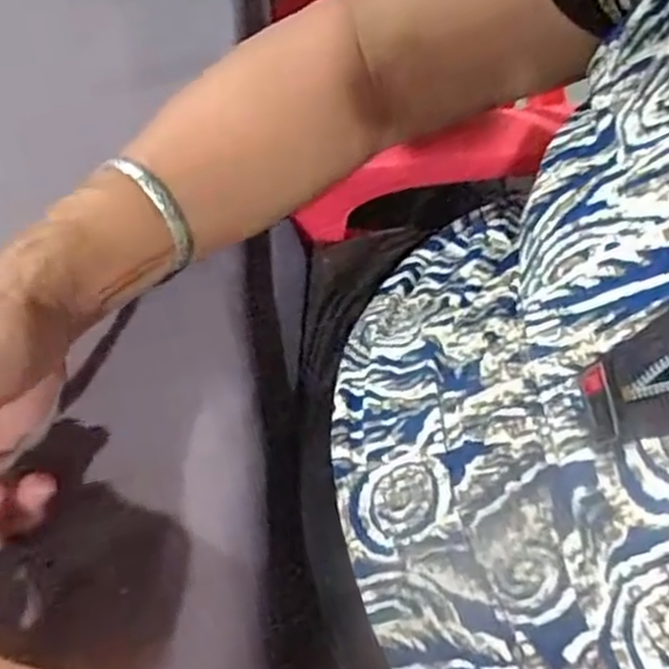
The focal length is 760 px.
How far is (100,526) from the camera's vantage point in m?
0.303

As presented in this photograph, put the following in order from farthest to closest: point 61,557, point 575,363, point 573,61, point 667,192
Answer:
point 573,61
point 61,557
point 575,363
point 667,192

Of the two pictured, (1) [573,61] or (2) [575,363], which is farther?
(1) [573,61]

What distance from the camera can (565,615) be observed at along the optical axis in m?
0.262

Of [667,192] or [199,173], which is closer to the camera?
[667,192]

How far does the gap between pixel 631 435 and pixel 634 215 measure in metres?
0.068

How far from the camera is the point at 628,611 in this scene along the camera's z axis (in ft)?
0.732

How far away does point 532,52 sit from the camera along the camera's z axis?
12.95 inches

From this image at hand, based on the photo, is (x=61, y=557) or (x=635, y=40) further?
(x=61, y=557)

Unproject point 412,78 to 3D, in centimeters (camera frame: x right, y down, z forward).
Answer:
(3.5, -11.9, 35.0)

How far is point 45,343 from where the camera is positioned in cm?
26.3

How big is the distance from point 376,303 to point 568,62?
140 mm

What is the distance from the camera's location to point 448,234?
0.406 meters

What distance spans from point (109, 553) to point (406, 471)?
0.405ft

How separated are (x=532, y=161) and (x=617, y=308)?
21.9cm

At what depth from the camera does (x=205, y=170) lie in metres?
0.322

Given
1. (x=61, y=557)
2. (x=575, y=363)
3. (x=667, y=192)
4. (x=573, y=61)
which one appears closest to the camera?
(x=667, y=192)

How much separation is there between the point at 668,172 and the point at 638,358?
0.056 m

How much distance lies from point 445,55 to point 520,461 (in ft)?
0.602

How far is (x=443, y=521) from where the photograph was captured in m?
0.292

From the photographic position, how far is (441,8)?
0.325 meters

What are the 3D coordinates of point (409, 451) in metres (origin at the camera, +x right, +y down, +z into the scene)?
(0.029, 0.046, 0.309)

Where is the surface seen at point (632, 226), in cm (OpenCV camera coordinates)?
(9.2, -3.4, 24.3)
